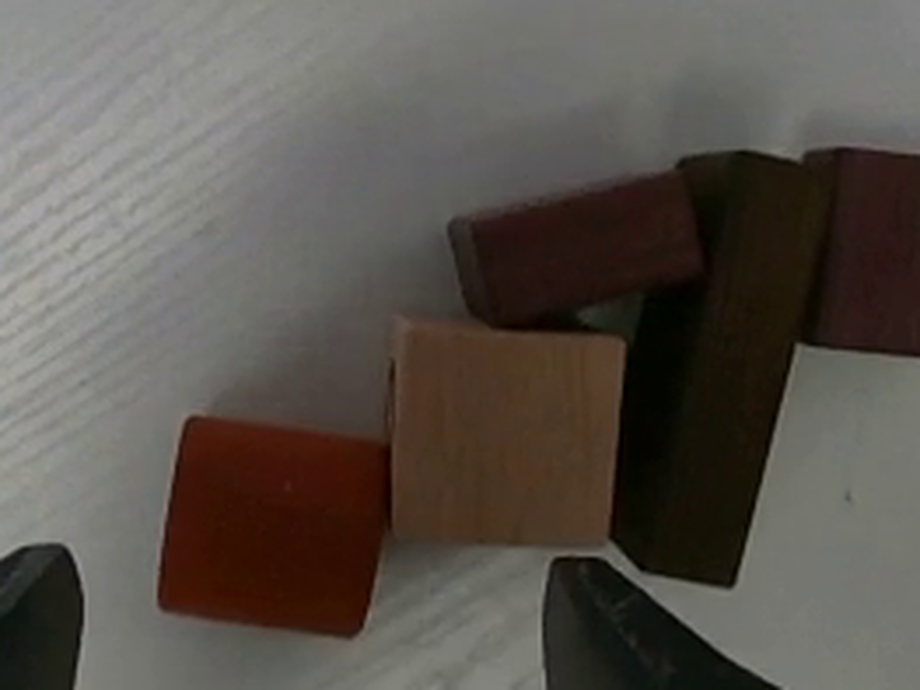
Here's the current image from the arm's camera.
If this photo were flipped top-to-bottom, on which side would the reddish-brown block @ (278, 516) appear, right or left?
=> left
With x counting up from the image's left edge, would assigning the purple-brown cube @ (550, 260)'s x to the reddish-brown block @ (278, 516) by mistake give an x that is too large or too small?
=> too large
